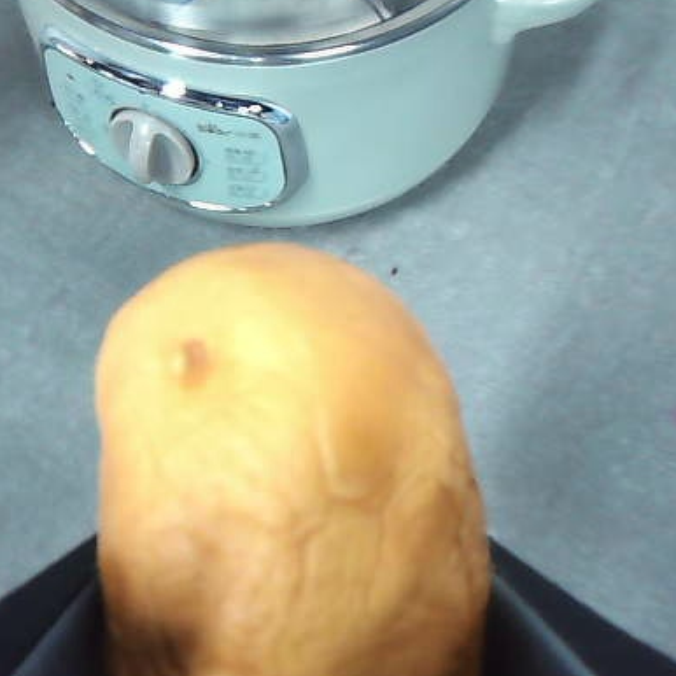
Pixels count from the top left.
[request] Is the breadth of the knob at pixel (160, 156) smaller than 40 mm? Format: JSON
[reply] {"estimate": true}
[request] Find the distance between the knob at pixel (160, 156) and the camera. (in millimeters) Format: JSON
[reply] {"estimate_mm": 342}
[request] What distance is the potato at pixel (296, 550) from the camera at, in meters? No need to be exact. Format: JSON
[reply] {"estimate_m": 0.08}
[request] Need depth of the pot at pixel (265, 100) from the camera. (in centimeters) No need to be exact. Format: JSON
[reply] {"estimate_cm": 31}
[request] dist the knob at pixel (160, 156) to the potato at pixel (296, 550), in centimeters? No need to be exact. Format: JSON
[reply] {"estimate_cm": 29}
